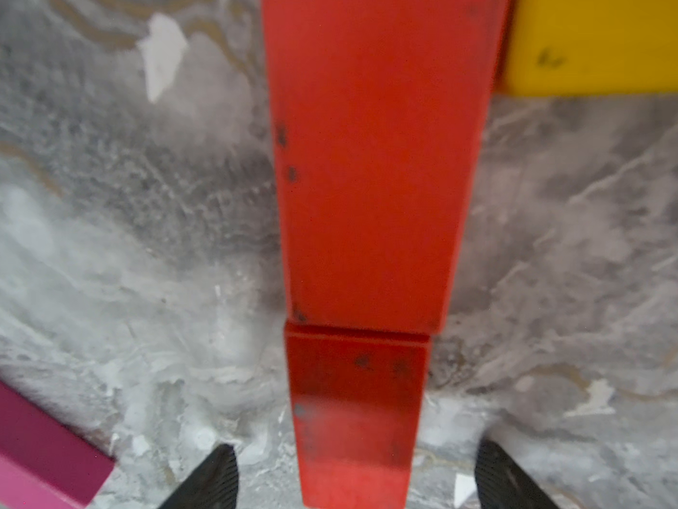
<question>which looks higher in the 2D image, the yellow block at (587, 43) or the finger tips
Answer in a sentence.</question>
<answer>The yellow block at (587, 43) is higher in the 2D image.</answer>
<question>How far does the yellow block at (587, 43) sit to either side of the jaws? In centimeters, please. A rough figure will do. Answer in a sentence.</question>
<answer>The left/right displacement of the yellow block at (587, 43) relative to the tool tip is 3 centimeters right.</answer>
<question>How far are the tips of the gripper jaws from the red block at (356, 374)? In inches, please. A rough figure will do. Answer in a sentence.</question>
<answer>The red block at (356, 374) sits 2 inches from the gripper's fingertips.</answer>
